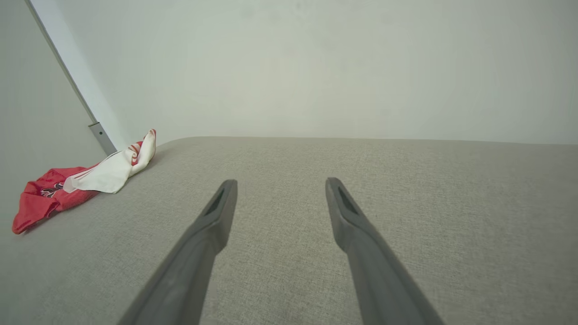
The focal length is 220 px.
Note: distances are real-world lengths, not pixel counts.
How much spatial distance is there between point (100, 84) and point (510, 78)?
131.3cm

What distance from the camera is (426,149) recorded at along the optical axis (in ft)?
1.074

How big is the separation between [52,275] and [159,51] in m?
0.688

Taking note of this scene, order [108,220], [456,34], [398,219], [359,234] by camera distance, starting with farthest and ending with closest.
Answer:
[456,34], [108,220], [398,219], [359,234]

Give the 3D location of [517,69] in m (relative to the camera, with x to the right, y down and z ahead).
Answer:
(0.417, -0.202, 0.382)

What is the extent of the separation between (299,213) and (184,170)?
0.252 meters

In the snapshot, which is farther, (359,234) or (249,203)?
(249,203)

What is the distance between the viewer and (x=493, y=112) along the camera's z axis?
1.417ft

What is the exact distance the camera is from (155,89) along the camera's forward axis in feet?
2.555

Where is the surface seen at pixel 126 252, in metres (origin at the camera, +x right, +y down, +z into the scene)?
(-0.195, 0.086, 0.258)

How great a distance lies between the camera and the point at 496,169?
25.6cm

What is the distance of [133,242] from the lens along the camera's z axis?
0.873ft

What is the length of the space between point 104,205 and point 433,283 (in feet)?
1.503

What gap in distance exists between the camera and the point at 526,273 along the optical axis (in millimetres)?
156

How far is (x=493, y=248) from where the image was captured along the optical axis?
0.576ft

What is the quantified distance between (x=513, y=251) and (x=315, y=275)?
0.161m

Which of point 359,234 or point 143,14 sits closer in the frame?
point 359,234

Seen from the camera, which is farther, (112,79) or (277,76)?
(112,79)

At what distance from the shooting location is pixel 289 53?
53.6 cm

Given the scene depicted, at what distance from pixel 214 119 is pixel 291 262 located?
660 mm

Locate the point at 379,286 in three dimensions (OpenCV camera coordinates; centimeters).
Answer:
(2.6, 3.1, 6.3)

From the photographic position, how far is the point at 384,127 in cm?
53.8

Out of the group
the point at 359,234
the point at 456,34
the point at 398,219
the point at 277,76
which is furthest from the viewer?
the point at 277,76
